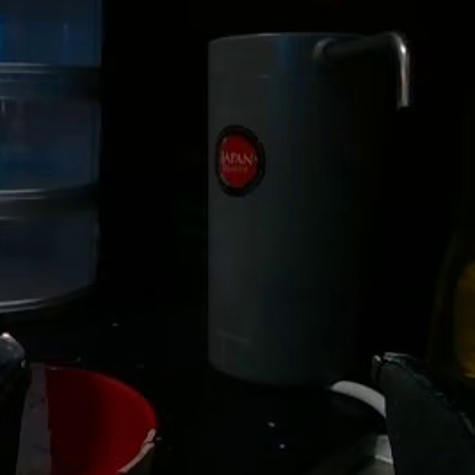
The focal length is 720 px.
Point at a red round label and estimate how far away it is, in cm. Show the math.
Position in the image: (237, 150)
Edges: (239, 128), (239, 193)
Apparent size = 193 - 128 = 65 px
True size: about 4.2 cm
Depth = focal length * true size / apparent size = 720 * 4.2 / 65 = 46.5 cm
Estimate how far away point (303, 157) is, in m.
0.461
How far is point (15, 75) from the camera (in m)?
0.576
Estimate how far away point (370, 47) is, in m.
0.375
